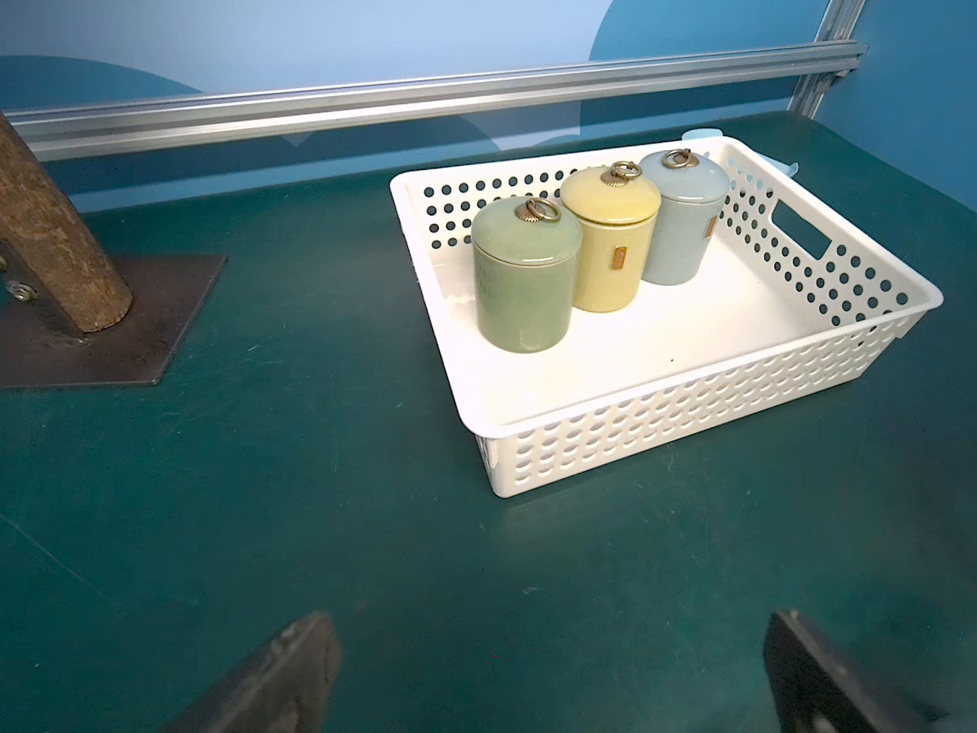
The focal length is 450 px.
To close the gap between the pale blue canister at (691, 181) and the green canister at (527, 237) by moving only the pale blue canister at (691, 181), which way should the arm slide it in the image, left or right?
(A) left
(B) right
=> (A) left
Which side of the green canister at (527, 237), left or right from the camera's view, is nearer to the pale blue canister at (691, 181) for a hand to reach in?
(A) left
(B) right
=> (B) right
